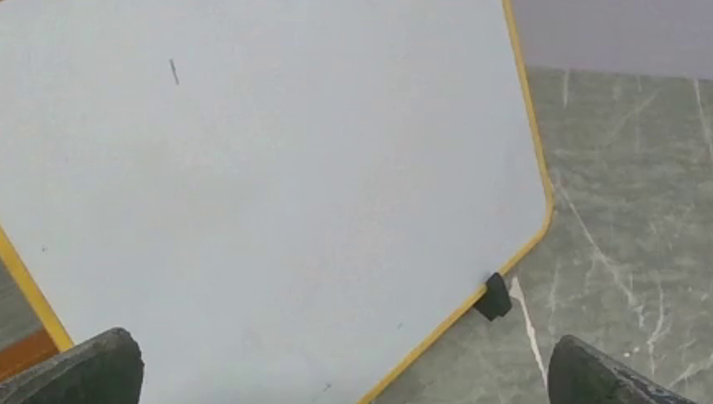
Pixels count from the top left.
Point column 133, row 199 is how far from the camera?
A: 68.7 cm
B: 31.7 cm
B
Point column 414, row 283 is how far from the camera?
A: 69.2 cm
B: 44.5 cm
B
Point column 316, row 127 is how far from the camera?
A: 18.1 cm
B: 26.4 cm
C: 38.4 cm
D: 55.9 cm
C
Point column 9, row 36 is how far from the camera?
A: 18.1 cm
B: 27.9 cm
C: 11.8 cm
B
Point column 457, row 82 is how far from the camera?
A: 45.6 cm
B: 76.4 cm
A
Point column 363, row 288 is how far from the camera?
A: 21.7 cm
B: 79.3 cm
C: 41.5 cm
C
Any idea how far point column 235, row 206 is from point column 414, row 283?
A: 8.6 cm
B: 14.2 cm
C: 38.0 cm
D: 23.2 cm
B
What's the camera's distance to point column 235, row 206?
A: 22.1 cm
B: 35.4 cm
B
